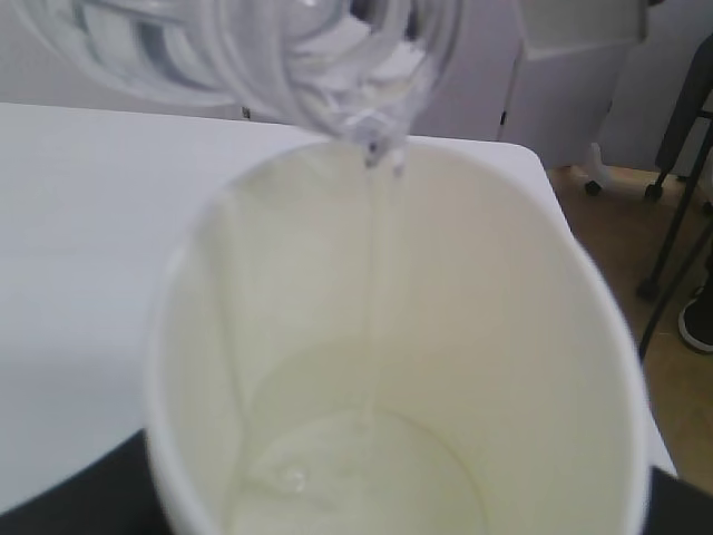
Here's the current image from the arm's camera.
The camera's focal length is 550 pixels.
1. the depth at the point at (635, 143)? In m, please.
1.864 m
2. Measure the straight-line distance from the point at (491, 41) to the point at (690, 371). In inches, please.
38.9 in
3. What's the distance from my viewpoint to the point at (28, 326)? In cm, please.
33.4 cm
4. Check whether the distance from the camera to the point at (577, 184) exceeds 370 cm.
no
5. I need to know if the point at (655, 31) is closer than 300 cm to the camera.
yes
